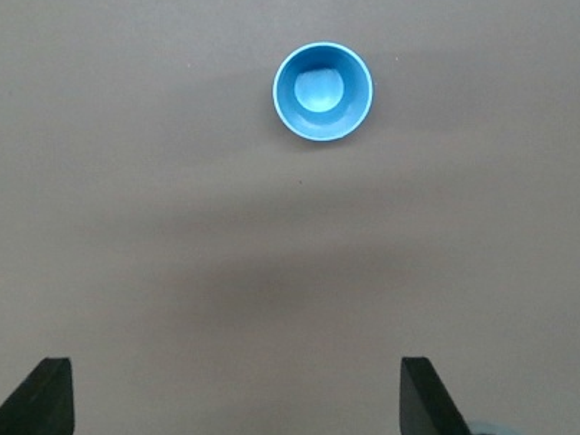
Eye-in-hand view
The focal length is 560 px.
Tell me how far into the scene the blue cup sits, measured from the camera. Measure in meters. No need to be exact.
About 0.55 meters.

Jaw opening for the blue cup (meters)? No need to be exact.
About 0.09 meters.

